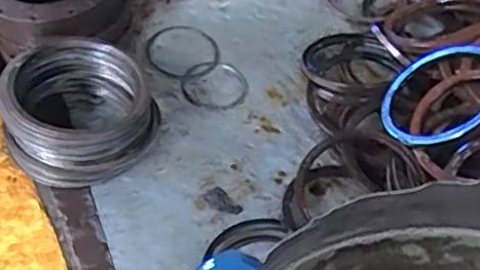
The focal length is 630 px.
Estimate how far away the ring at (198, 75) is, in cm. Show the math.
Endpoints: (180, 85), (248, 85)
True size ≈ 13.2 cm
Apparent size = 248 - 180 = 68 px
Depth = focal length * true size / apparent size = 630 * 13.2 / 68 = 122.3 cm
